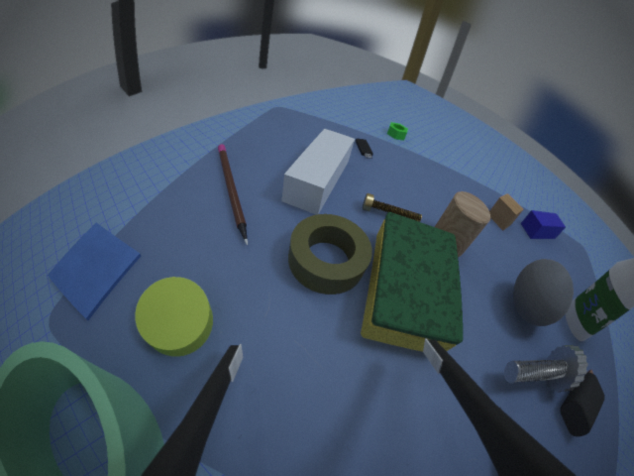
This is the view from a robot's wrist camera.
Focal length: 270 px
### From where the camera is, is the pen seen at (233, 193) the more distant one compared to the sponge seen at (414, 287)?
Yes

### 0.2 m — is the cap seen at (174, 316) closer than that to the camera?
Yes

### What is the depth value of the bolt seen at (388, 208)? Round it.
The bolt seen at (388, 208) is at a depth of 23 cm.

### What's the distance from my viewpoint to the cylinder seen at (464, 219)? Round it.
Looking through the camera, the cylinder seen at (464, 219) is about 19 cm away.

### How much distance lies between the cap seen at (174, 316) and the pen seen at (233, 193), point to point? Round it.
The distance from the cap seen at (174, 316) to the pen seen at (233, 193) is 11 cm.

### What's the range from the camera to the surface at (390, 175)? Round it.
From the viewpoint of this photo, the surface at (390, 175) is 28 cm away.

